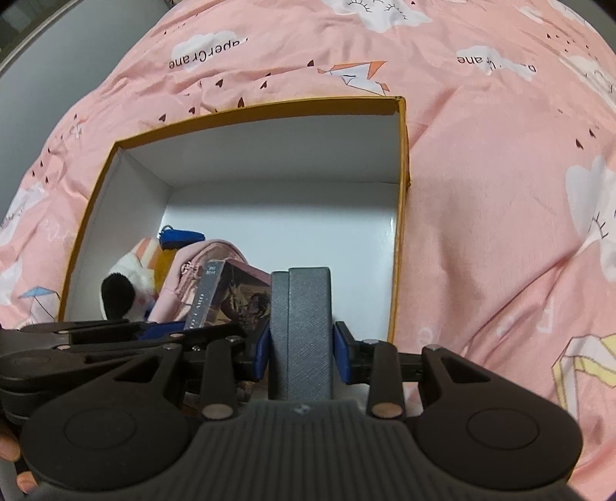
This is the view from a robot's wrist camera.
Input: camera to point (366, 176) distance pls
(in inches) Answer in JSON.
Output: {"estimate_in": 10.2}
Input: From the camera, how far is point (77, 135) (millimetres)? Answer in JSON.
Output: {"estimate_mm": 397}
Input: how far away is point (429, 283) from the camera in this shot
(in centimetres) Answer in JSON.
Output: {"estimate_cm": 21.0}
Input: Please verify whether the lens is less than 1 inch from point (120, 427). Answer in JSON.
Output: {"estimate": false}
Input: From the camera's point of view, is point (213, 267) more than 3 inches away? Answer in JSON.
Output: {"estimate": true}
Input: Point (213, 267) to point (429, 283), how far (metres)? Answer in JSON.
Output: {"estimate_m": 0.161}
